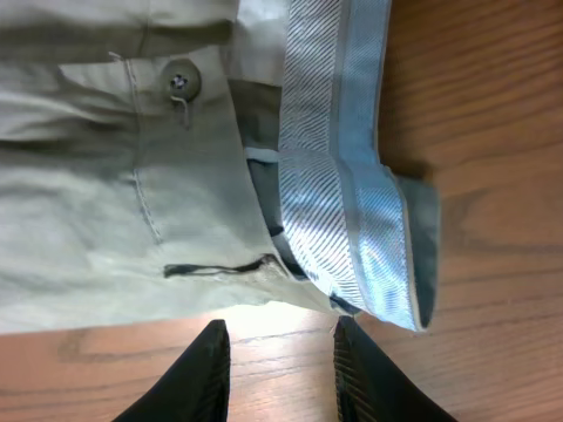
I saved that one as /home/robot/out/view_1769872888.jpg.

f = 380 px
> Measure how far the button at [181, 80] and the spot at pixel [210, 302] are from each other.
About 11.9 cm.
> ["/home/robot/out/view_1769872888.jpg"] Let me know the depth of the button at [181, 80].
That's 16.6 cm.
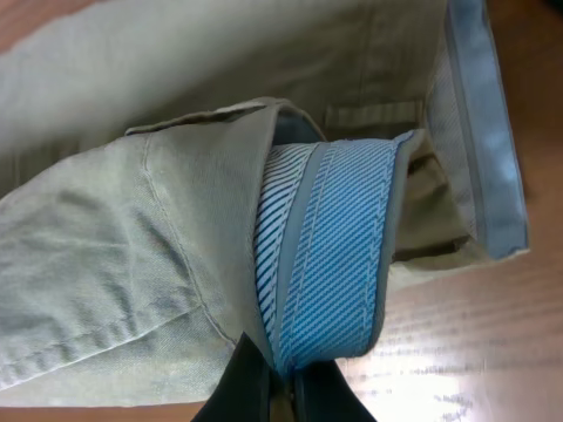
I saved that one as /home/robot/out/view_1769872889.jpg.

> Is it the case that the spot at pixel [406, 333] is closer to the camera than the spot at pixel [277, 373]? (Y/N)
N
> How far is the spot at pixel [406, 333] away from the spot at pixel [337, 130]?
That's roughly 11.8 cm.
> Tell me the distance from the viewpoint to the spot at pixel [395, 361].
I'd estimate 20.9 cm.
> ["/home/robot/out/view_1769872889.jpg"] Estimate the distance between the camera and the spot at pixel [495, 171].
The camera is 18.1 cm from the spot at pixel [495, 171].
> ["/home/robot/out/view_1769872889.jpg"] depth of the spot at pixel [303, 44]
Approximately 22.3 cm.
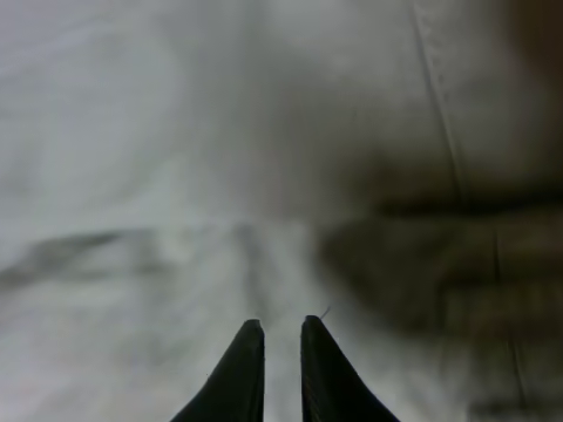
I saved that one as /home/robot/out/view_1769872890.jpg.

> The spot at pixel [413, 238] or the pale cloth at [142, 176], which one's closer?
Looks like the spot at pixel [413, 238].
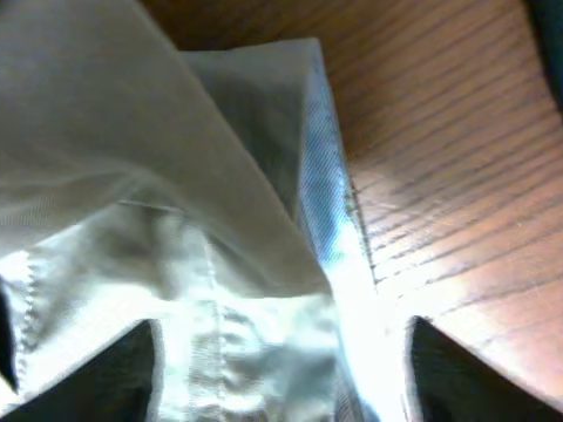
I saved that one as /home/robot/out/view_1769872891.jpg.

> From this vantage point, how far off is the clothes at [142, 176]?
That's 12.8 cm.
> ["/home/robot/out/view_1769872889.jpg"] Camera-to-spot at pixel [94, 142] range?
I'd say 29.7 cm.
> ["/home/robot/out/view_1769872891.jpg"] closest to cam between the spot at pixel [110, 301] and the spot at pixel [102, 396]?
The spot at pixel [102, 396], I think.
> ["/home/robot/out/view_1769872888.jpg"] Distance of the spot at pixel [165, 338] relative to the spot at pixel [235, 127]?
14.2 cm or so.
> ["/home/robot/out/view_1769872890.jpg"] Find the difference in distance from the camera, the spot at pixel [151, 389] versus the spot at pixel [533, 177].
That's about 5.4 cm.
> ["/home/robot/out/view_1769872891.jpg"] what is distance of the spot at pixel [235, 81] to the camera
11.6 cm, roughly.
